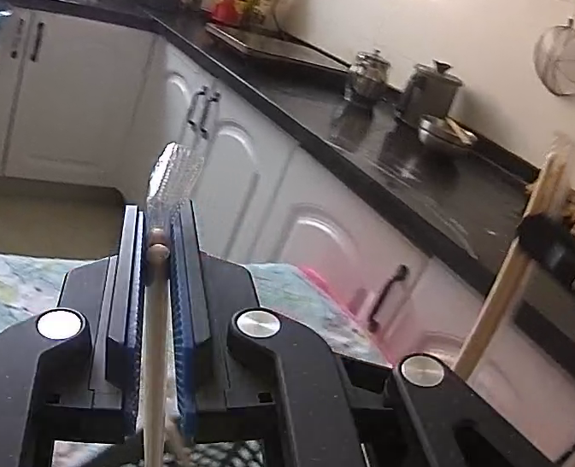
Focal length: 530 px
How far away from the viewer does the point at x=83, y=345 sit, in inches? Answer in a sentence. The depth of the point at x=83, y=345 is 3.1 inches.
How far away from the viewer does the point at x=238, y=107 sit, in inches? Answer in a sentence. The depth of the point at x=238, y=107 is 47.7 inches.
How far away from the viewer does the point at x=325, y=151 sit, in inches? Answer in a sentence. The depth of the point at x=325, y=151 is 37.1 inches.
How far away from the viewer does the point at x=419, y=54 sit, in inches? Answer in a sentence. The depth of the point at x=419, y=54 is 57.4 inches.
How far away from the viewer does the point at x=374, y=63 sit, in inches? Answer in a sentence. The depth of the point at x=374, y=63 is 51.1 inches.
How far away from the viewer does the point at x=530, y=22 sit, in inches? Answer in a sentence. The depth of the point at x=530, y=22 is 45.4 inches.
